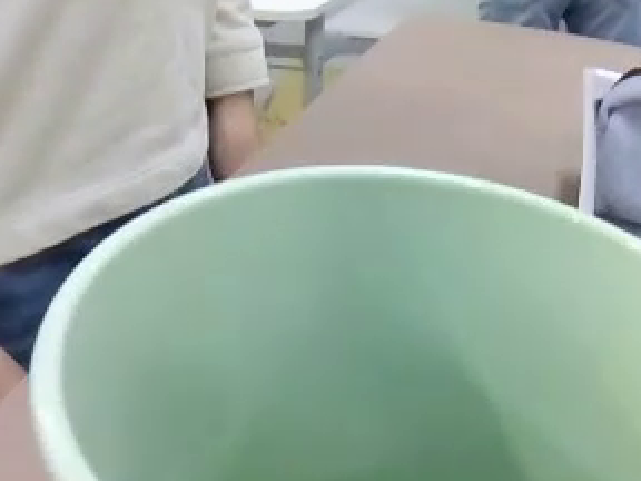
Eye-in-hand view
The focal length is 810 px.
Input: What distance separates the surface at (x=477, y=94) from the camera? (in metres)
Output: 0.691 metres
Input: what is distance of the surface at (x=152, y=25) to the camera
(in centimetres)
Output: 46.4 centimetres
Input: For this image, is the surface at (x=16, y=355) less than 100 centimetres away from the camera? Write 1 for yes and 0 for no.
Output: 1
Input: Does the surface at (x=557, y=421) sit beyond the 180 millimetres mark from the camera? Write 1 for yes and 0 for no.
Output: 0
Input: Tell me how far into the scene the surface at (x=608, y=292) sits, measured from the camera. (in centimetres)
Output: 10.3 centimetres
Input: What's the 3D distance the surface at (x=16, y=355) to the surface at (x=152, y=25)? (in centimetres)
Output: 21.3 centimetres
